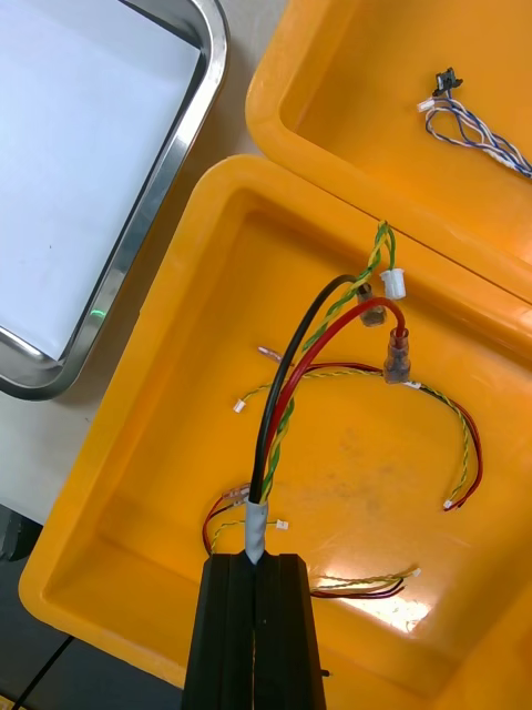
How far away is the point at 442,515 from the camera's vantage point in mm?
307

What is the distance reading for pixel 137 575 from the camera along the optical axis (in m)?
0.322

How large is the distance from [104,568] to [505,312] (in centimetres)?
30.7

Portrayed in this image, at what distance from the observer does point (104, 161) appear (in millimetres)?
265

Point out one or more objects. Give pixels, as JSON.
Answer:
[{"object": "wires", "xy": [298, 374]}]

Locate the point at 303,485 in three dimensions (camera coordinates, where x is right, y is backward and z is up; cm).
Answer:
(3.3, -30.9, -9.2)

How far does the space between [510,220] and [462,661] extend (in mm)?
328

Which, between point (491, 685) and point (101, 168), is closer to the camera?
point (101, 168)

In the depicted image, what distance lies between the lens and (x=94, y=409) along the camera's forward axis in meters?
0.313

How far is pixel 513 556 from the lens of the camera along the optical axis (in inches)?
12.26

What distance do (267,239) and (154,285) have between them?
87 millimetres

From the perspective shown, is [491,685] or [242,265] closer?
[242,265]

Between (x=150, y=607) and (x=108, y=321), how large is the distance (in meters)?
0.203

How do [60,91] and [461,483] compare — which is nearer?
[60,91]

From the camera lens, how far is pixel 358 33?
9.43 inches

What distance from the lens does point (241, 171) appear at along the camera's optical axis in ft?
0.657

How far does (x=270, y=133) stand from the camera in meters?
0.196

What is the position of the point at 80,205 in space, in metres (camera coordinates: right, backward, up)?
(-0.111, -0.273, 0.093)
